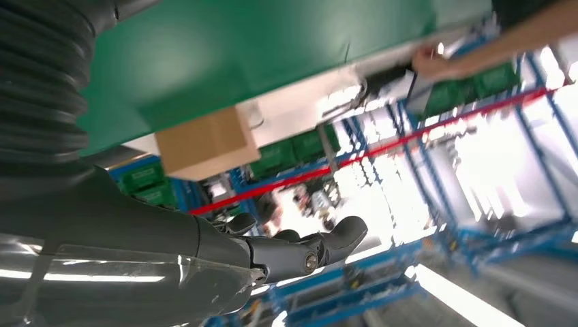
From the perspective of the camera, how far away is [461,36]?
751 mm

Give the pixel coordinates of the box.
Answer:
(204,142)
